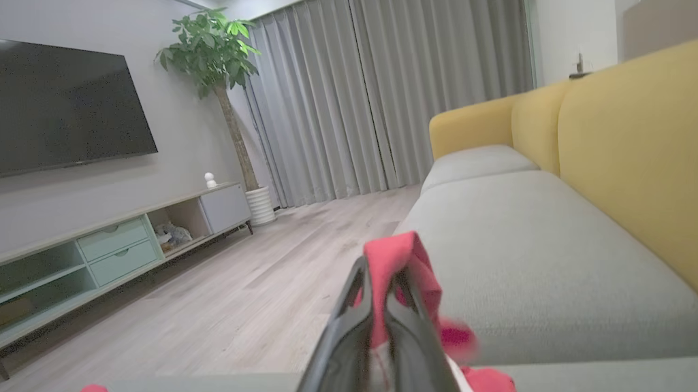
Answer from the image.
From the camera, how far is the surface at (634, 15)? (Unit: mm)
1219mm
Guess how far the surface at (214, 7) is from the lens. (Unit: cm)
382.0cm
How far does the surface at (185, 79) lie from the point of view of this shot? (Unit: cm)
326.0cm
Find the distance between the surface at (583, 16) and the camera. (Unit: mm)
1679mm
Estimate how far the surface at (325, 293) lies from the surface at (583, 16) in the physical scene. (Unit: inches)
73.7in
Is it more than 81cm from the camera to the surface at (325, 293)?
yes
